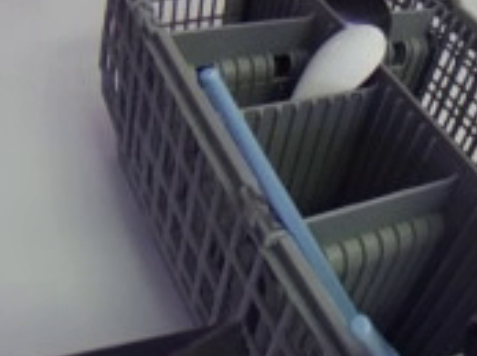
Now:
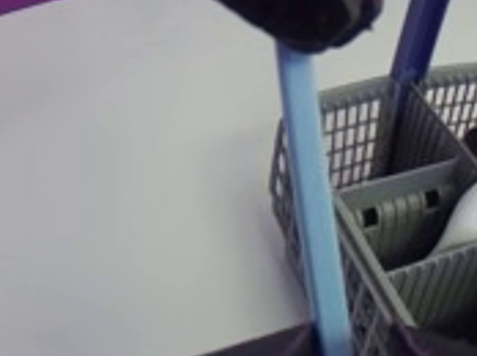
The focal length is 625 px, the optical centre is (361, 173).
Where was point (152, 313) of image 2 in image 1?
out of view
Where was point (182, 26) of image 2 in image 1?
out of view
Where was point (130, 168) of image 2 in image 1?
out of view
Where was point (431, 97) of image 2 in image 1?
out of view
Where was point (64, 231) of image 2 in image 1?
out of view
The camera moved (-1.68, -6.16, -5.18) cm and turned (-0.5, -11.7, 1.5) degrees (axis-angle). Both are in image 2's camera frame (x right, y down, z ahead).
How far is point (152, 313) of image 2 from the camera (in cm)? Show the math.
In image 1: out of view, so can't triangulate
Depth ≈ 35.2 cm
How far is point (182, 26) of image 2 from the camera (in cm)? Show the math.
In image 1: out of view, so can't triangulate
Depth ≈ 56.8 cm
